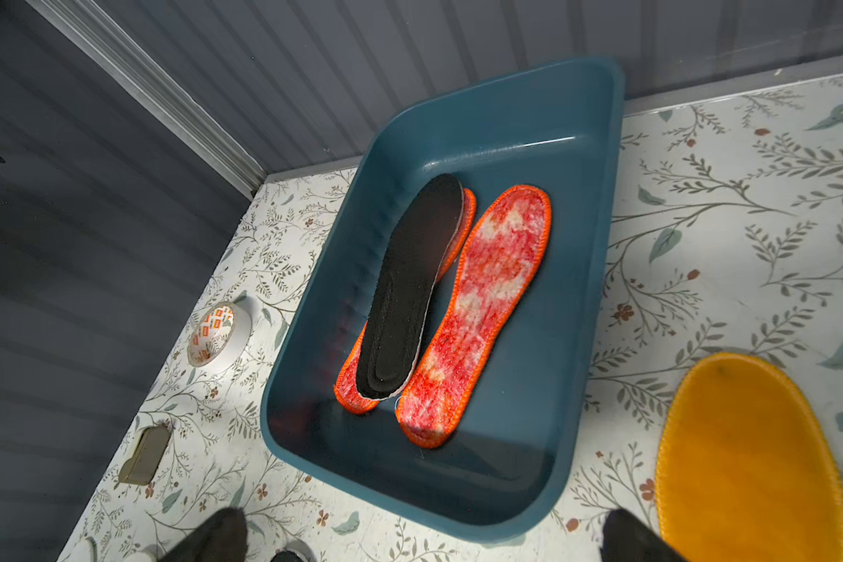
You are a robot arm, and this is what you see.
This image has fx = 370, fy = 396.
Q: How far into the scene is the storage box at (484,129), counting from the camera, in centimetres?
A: 37.3 cm
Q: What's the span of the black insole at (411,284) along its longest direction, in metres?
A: 0.231 m
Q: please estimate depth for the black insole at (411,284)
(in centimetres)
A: 35.2 cm
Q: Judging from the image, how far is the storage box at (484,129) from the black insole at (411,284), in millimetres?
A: 168 mm
